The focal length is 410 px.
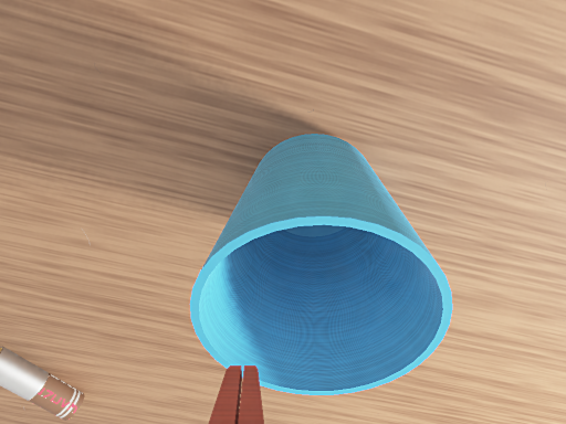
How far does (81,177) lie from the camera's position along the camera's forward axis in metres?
0.21

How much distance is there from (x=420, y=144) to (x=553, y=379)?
8.63 inches

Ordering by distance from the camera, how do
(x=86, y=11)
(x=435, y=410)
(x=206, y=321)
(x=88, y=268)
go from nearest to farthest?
(x=206, y=321), (x=86, y=11), (x=88, y=268), (x=435, y=410)

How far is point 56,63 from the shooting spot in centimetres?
17.9

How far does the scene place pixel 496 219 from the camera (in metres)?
0.22

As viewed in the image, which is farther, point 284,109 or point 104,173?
point 104,173

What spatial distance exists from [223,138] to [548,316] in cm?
22.5

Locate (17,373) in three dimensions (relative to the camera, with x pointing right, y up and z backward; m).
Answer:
(-0.184, -0.112, -0.285)

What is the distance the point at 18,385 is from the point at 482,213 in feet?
1.05

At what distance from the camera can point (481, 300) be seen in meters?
0.25

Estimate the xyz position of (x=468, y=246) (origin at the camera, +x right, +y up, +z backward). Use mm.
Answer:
(102, -19, -227)

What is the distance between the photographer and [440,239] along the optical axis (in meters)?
0.23

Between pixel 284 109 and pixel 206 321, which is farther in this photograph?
pixel 284 109

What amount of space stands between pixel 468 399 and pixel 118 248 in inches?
10.69

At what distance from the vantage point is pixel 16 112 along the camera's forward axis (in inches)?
7.56

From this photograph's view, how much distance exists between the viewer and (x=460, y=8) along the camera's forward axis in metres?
0.16

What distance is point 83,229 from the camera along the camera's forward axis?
0.23 metres
